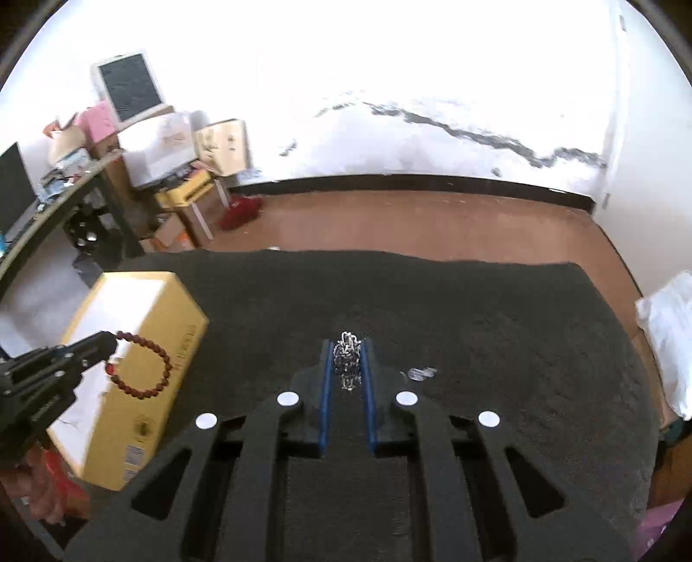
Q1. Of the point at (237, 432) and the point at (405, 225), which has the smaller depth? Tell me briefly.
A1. The point at (237, 432), I think.

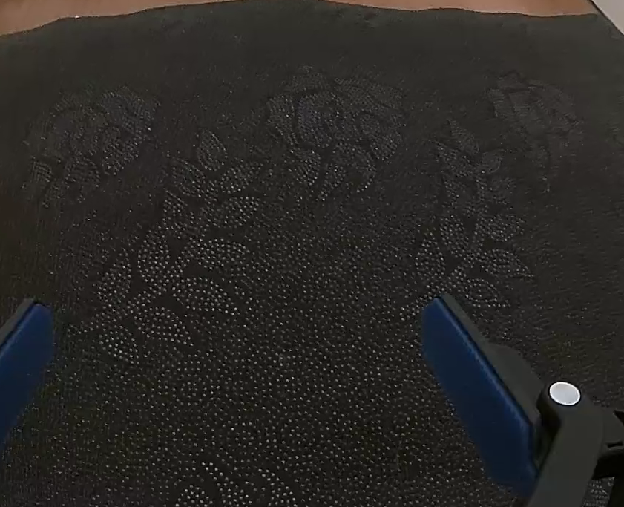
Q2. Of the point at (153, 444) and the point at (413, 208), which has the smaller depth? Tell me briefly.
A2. The point at (153, 444), I think.

